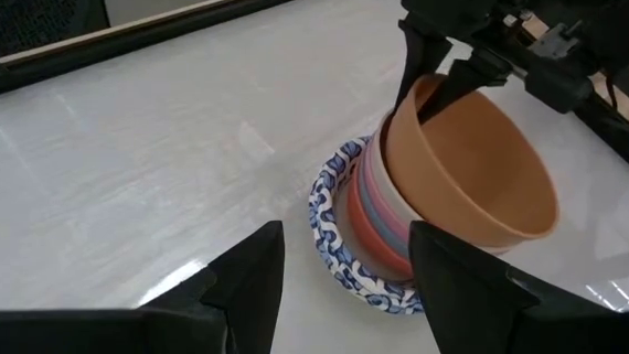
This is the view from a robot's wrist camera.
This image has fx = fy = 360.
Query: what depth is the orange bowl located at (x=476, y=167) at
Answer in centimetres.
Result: 33.5
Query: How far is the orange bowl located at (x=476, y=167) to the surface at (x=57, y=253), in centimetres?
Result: 38.2
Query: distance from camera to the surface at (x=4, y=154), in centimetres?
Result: 33.1
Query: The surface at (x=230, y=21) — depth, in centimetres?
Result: 50.9
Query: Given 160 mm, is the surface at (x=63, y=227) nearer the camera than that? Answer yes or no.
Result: No.
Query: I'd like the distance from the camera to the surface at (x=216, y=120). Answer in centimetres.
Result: 42.0
